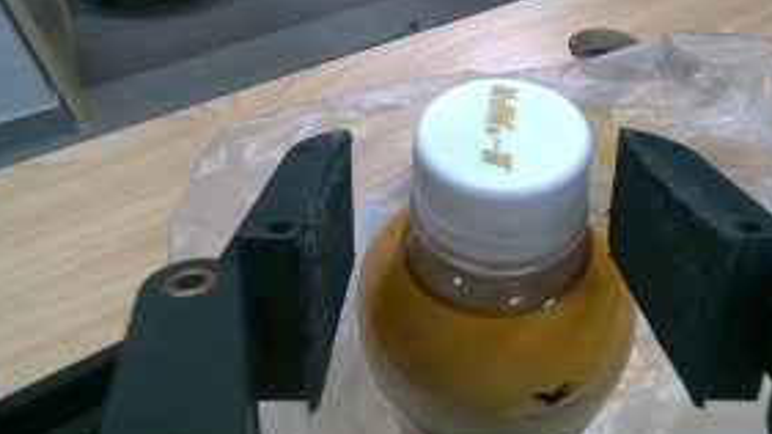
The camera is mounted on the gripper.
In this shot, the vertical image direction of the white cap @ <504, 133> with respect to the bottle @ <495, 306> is up.
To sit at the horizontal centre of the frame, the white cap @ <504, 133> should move left.
